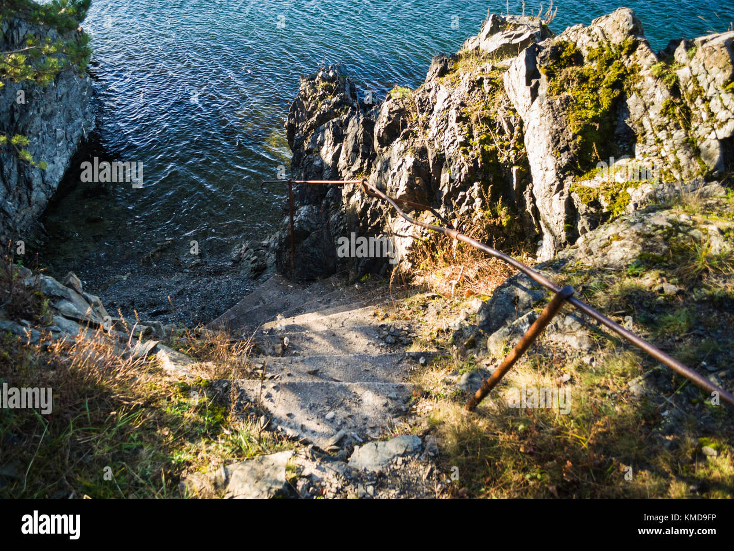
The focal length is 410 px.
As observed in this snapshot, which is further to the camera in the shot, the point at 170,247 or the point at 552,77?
the point at 170,247

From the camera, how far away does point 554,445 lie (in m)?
3.82

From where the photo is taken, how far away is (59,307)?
6505 millimetres

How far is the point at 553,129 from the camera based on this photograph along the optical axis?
746cm

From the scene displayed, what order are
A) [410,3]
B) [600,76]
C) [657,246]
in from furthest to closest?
[410,3] > [600,76] > [657,246]

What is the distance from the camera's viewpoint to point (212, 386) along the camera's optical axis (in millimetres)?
5149

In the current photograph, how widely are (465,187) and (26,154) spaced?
35.1 feet

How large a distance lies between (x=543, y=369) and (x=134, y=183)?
58.9 ft

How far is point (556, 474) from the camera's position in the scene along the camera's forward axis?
362 centimetres

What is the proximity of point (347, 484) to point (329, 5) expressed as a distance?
32.4m

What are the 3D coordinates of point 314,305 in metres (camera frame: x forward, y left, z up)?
(10.47, 1.33, -0.75)

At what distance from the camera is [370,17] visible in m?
27.1

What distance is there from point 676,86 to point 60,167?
20385 mm

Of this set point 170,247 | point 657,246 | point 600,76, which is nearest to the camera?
point 657,246

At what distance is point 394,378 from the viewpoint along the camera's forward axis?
19.6 feet

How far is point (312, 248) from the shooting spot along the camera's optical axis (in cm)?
1197

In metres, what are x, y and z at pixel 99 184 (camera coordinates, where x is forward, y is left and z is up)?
(17.16, 11.07, 3.77)

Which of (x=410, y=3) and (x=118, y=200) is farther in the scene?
(x=410, y=3)

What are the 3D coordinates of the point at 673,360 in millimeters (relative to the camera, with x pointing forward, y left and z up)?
(2463, -1835, -509)

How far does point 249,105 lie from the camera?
70.2ft

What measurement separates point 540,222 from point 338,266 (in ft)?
18.1

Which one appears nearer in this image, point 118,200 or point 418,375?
point 418,375

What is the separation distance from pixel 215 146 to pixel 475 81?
13583 millimetres
